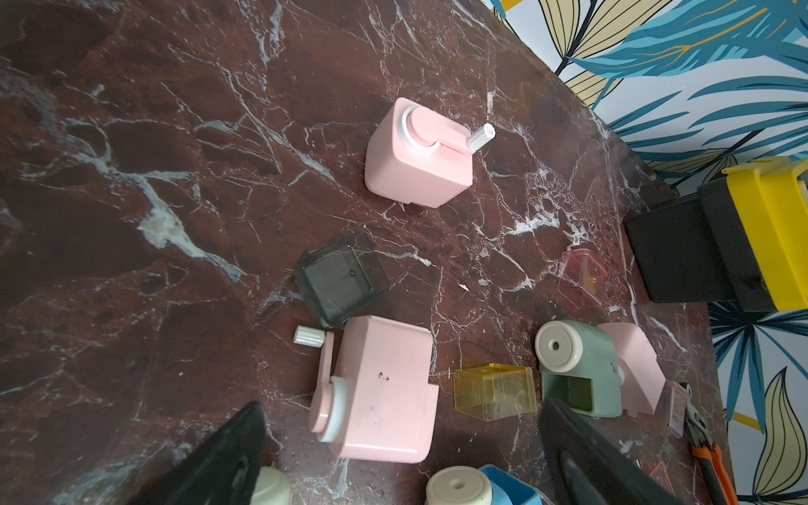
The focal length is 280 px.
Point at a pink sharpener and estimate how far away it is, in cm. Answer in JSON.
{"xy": [422, 148], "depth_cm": 21.0}
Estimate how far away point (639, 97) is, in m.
0.531
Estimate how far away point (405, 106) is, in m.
0.216
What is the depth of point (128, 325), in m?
0.166
